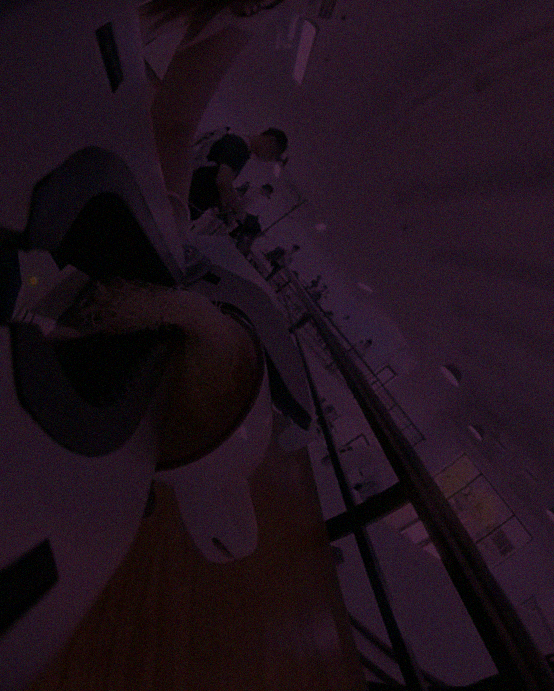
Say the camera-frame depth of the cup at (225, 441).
0.08 meters
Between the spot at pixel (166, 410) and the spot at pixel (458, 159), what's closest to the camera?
the spot at pixel (166, 410)
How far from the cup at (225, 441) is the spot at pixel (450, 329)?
5.46 meters
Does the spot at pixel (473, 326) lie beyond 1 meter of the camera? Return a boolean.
true
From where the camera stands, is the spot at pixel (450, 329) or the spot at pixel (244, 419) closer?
the spot at pixel (244, 419)
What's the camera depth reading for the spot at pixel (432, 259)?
3.55 meters
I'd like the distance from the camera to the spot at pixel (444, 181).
2.20 meters
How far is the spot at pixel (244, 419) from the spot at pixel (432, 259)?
4.80 meters
